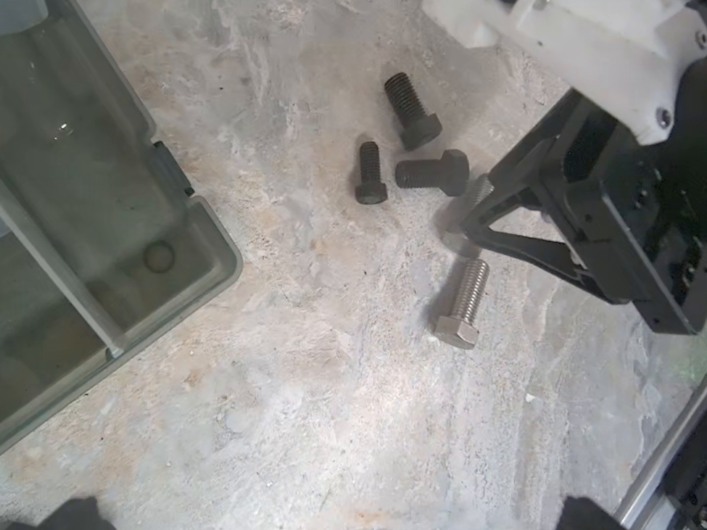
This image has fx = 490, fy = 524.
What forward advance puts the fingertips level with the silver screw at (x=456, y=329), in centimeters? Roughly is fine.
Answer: 17
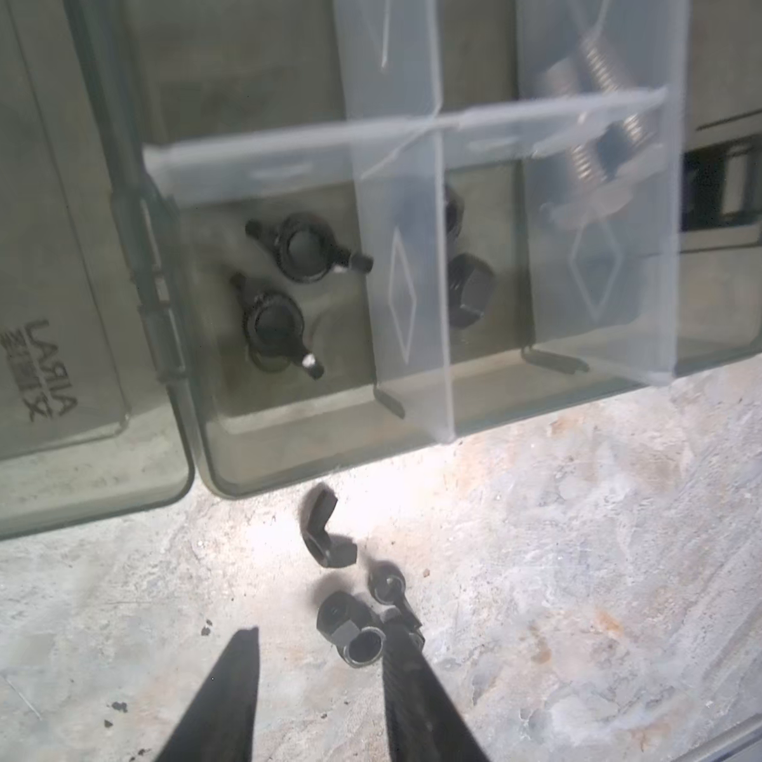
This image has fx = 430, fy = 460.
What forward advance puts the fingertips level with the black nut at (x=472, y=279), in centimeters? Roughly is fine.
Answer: 8
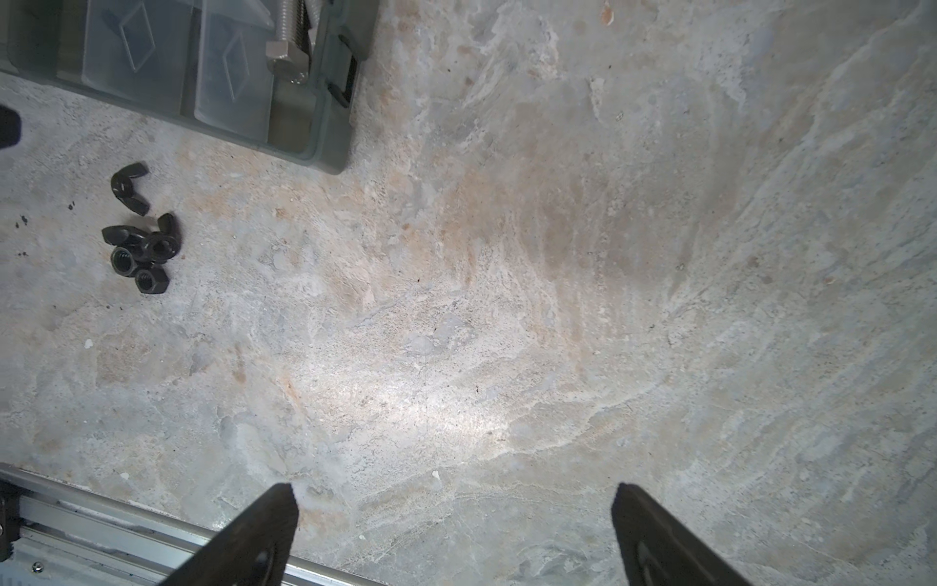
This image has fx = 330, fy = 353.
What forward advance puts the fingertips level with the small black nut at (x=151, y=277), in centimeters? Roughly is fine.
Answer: 17
